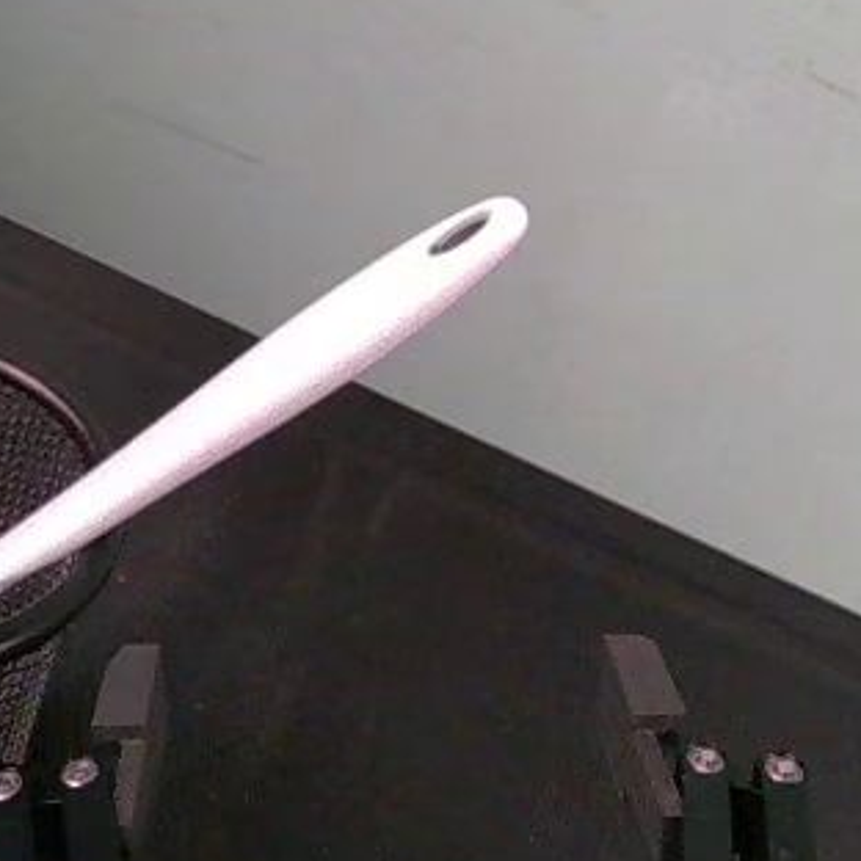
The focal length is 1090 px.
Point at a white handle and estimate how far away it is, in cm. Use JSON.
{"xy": [384, 302], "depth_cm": 16.5}
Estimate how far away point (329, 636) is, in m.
0.330
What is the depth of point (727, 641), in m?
0.377
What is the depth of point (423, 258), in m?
0.170
